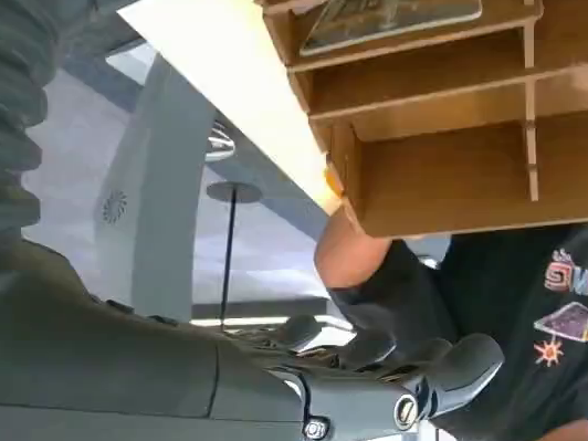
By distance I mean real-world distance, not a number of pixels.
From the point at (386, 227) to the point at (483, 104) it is 90 mm.
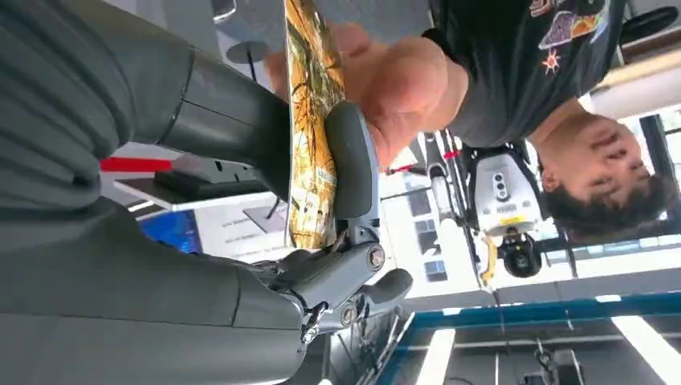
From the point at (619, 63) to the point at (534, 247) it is 1299 mm.
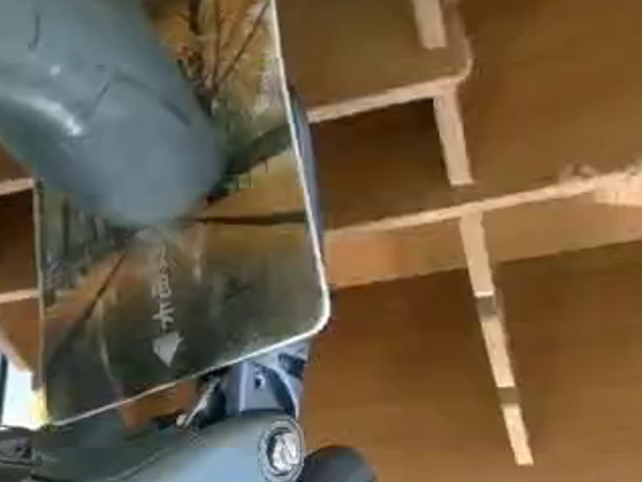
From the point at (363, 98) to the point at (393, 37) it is 14 mm.
